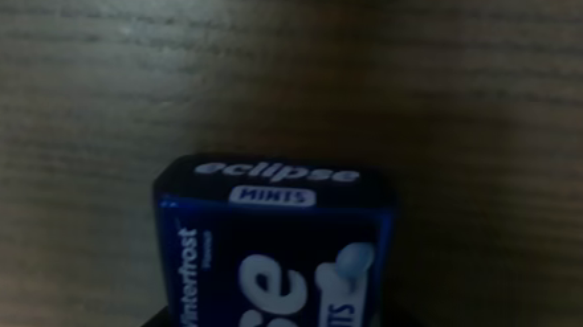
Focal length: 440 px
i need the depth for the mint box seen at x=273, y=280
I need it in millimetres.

Close to 67 millimetres.

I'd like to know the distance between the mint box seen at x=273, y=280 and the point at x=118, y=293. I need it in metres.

Straight line: 0.049 metres.

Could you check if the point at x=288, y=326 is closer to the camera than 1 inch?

No

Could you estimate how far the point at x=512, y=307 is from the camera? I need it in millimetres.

Depth: 93 millimetres.

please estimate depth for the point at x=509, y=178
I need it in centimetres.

I'd say 8.4 centimetres.

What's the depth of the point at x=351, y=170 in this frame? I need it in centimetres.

Roughly 7.8 centimetres from the viewpoint.

